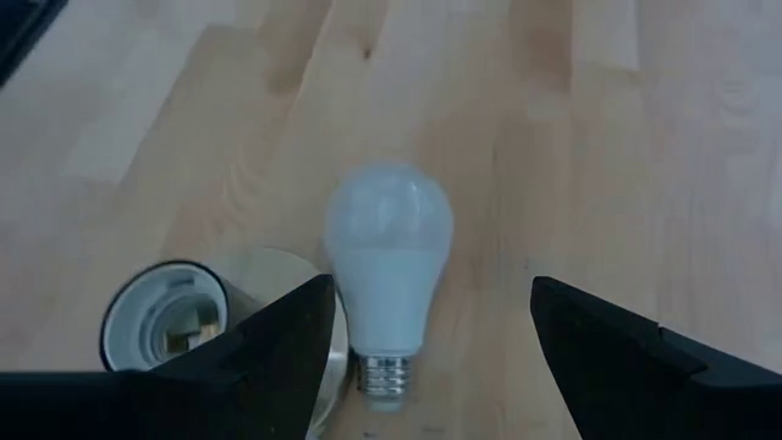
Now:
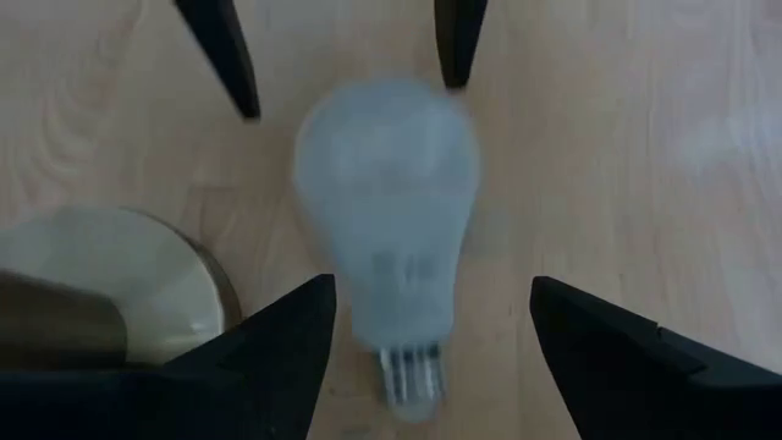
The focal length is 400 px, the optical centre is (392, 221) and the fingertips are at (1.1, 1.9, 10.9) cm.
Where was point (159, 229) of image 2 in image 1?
[305, 266]
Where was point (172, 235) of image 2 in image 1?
[314, 271]
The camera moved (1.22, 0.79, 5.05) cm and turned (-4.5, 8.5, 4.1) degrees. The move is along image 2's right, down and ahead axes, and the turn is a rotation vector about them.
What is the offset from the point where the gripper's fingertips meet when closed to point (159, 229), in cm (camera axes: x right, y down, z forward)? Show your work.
Same point in image 1: (305, 266)
Lens distortion: small
With the camera's turn undone = (305, 266) rotated by (4.5, -8.5, -4.1) degrees = (244, 244)
Shift in x = 244 - 159 = 85 px
Pixels from centre = 244 - 392 = -148 px
Depth = (focal length * move right - pixels from centre * move ahead) / shift = (400 * 1.22 - (-148) * 5.05) / 85 = (488 - (-747.4)) / 85 = 1235.4 / 85 = 14.5 cm
Right of the camera = (x - centre x) * depth / focal length = (159 - 392) * 14.5 / 400 = -8.4 cm
Down from the camera = (y - centre y) * depth / focal length = (229 - 221) * 14.5 / 400 = 0.3 cm
From the fingertips = (right, down, depth) - fingertips = (-8.4, 0.3, 14.5) - (1.1, 1.9, 10.9) = (-9.5, -1.6, 3.6) cm
Between the fingers? no
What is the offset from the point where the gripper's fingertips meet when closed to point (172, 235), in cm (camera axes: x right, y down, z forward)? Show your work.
Same point in image 1: (314, 271)
Lens distortion: small
With the camera's turn undone = (314, 271) rotated by (4.5, -8.5, -4.1) degrees = (254, 248)
Shift in x = 254 - 172 = 82 px
Pixels from centre = 254 - 392 = -138 px
Depth = (focal length * move right - pixels from centre * move ahead) / shift = (400 * 1.22 - (-138) * 5.05) / 82 = (488 - (-696.9)) / 82 = 1184.9 / 82 = 14.5 cm
Right of the camera = (x - centre x) * depth / focal length = (172 - 392) * 14.5 / 400 = -8.0 cm
Down from the camera = (y - centre y) * depth / focal length = (235 - 221) * 14.5 / 400 = 0.5 cm
From the fingertips = (right, down, depth) - fingertips = (-8.0, 0.5, 14.5) - (1.1, 1.9, 10.9) = (-9.1, -1.4, 3.6) cm
Between the fingers? no
